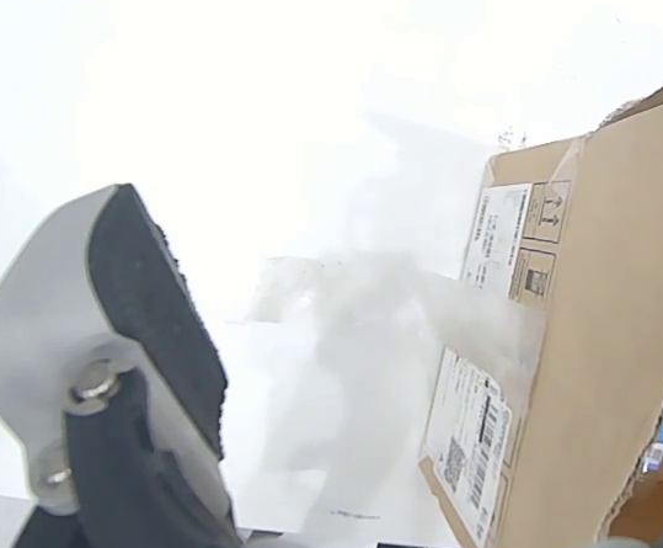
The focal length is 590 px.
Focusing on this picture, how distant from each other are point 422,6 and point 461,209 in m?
0.152

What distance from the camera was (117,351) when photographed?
96 mm

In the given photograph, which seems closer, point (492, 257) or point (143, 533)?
point (143, 533)

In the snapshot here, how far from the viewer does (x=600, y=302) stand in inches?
8.33

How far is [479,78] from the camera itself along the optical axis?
0.417 meters

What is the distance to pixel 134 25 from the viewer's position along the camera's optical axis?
39.6 centimetres

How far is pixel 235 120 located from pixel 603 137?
255 mm

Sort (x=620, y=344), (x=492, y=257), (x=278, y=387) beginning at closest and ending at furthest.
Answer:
(x=620, y=344), (x=492, y=257), (x=278, y=387)

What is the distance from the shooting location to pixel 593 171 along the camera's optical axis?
23.9cm

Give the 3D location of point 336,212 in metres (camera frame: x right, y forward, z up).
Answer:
(0.004, 0.422, 0.043)

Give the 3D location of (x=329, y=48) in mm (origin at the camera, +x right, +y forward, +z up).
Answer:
(-3, 407, 157)

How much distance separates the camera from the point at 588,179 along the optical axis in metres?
0.244

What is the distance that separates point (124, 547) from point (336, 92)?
1.217 feet

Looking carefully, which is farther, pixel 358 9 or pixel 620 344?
pixel 358 9

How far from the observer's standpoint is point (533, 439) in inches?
10.45

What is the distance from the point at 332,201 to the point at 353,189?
17 millimetres

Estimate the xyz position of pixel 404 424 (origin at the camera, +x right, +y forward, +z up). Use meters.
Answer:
(0.054, 0.447, -0.111)

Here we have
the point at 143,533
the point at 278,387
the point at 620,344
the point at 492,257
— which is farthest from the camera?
the point at 278,387

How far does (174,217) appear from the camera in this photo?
414 millimetres

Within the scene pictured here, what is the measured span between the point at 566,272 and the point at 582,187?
0.039 metres

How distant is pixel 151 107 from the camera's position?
40.4 centimetres

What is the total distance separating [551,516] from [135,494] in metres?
0.200

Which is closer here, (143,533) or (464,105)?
(143,533)
